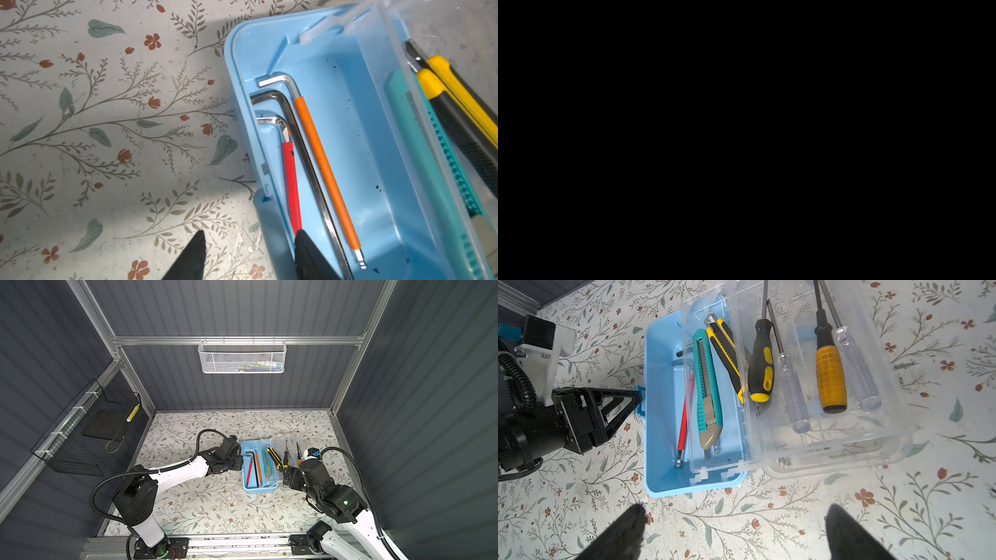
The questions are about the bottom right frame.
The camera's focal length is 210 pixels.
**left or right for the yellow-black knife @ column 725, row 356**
Left

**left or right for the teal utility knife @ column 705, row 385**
Left

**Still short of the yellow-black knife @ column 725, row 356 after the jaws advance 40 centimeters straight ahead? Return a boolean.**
False

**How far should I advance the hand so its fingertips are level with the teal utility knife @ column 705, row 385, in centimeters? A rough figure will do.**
19 centimeters

